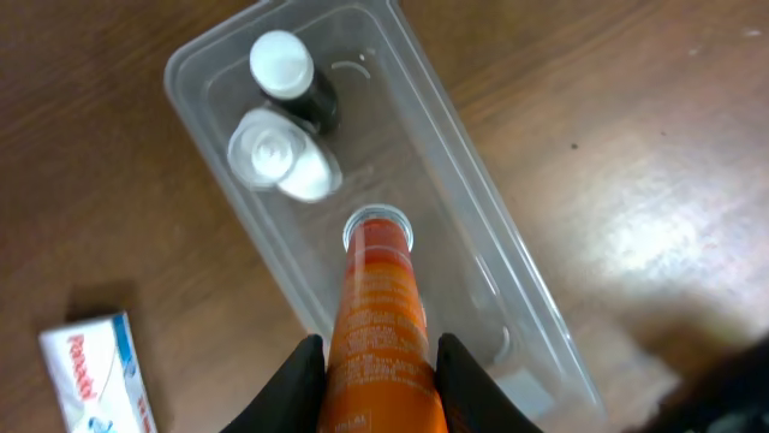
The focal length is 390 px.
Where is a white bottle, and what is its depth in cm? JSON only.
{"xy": [276, 158], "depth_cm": 19.8}
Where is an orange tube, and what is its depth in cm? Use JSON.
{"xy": [382, 398], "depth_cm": 7.2}
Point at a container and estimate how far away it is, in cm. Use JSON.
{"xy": [399, 143], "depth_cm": 31.8}
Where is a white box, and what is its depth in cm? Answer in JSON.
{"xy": [89, 353], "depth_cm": 28.6}
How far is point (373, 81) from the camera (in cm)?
31.3
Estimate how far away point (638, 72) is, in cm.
32.7
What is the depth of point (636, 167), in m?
0.334
